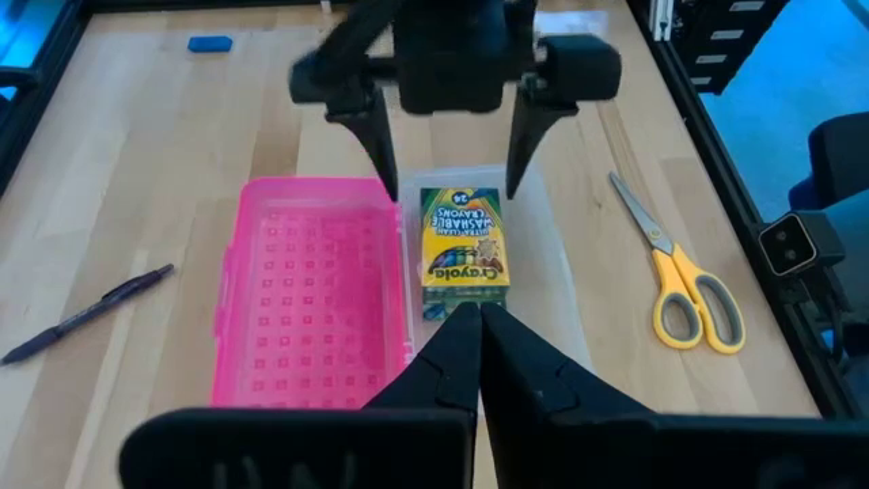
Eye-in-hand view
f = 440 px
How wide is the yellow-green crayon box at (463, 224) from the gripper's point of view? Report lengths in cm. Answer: About 6.9 cm.
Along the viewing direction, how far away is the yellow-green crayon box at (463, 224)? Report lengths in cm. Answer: About 37.9 cm.
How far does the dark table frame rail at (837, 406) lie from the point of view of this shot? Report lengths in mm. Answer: About 339 mm.
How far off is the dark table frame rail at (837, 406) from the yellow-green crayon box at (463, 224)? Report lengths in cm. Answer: About 32.4 cm.
